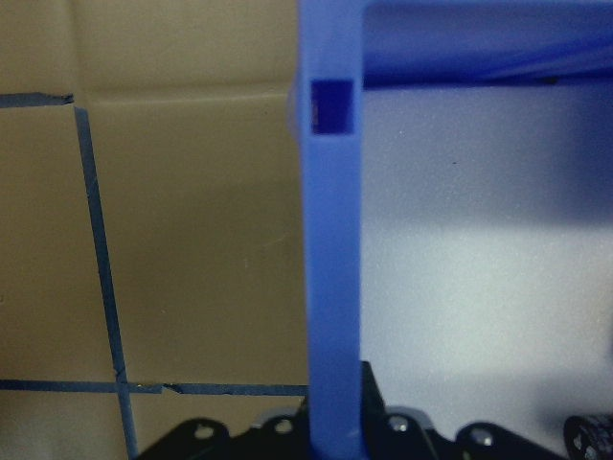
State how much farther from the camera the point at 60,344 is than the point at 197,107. 5.4 cm
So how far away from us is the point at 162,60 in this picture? 31.3 cm
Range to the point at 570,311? 23.7 cm
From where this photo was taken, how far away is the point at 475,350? 24.4 cm
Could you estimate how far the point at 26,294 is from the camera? 36.5 cm
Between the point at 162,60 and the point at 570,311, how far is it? 30.4 cm
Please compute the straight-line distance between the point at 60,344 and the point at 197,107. 23.1 cm
